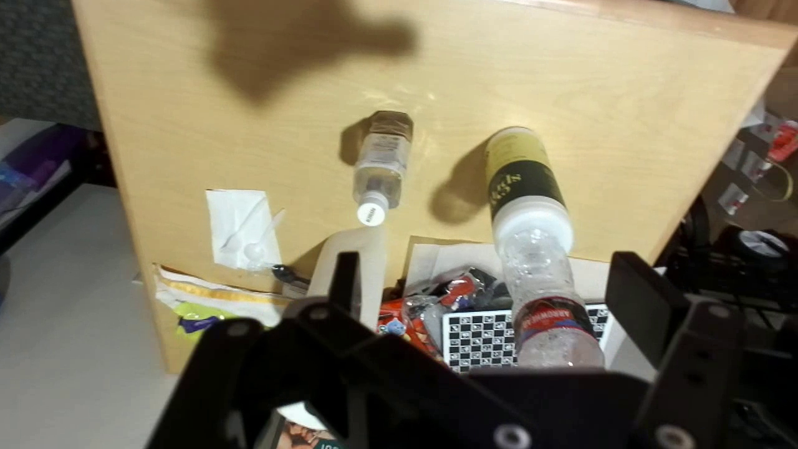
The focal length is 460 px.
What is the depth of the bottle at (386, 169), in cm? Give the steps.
Physical span ≈ 5.6 cm
Edge pixels: (356, 163), (405, 173)
Span in pixels = √((405 - 356)² + (173 - 163)²) = 50 px
Distance from the camera = focal length · physical span / span in pixels = 460 · 5.6 / 50 = 51.5 cm
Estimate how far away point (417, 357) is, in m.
0.09
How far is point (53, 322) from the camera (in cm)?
115.0
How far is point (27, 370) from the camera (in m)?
1.05
